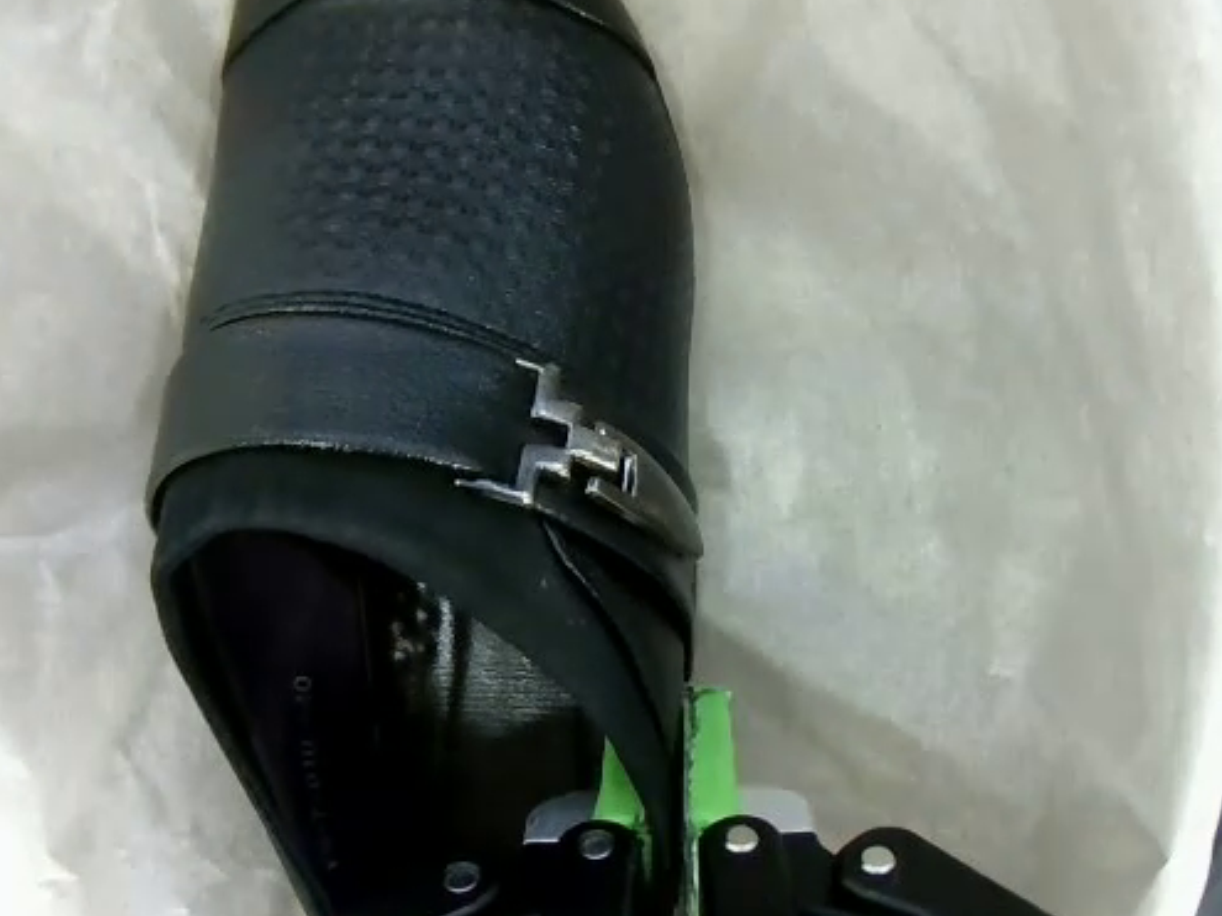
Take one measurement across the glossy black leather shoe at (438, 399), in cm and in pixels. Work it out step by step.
Real size ≈ 8.0 cm
Edge pixels: (172, 384), (684, 414)
Size in pixels = √((684 − 172)² + (414 − 384)²) = 513 px
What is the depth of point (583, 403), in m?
0.128
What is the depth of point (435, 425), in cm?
11.7
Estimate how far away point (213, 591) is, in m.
0.126
